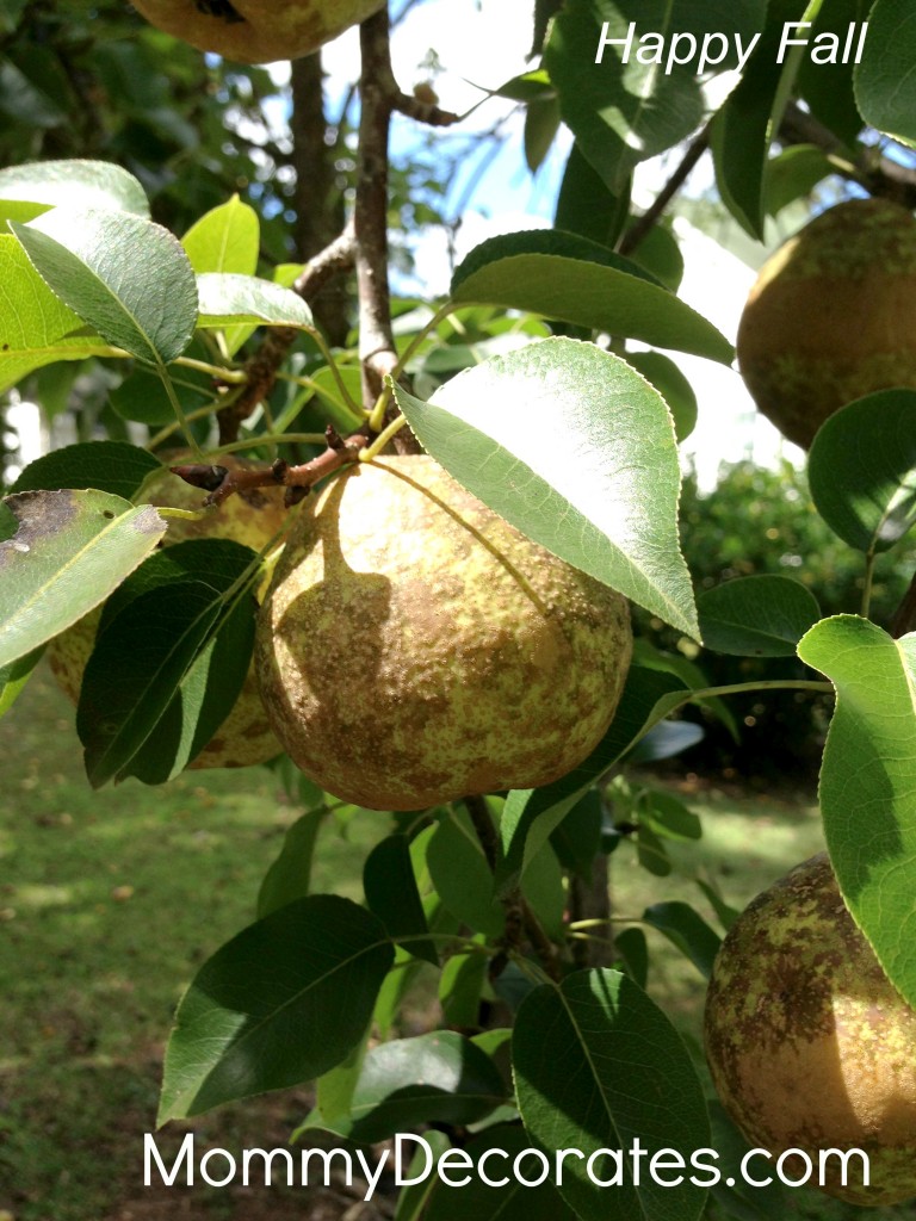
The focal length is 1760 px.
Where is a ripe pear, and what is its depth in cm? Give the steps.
Location: (431, 646)
Edge pixels: (273, 576), (607, 723)
Size in pixels = √((607 − 273)² + (723 − 576)²) = 365 px
Real size ≈ 7.8 cm
Distance = focal length × real size ÷ size in pixels = 1760 × 7.8 ÷ 365 = 37.6 cm
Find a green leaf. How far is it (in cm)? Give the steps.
Location: (570, 463)
Edge pixels: (468, 370), (698, 626)
Size in pixels = √((698 − 468)² + (626 − 370)²) = 344 px
Real size ≈ 6.7 cm
Distance = focal length × real size ÷ size in pixels = 1760 × 6.7 ÷ 344 = 34.3 cm
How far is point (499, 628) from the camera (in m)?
0.368
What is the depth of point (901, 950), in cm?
33.5
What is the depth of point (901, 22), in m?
0.404
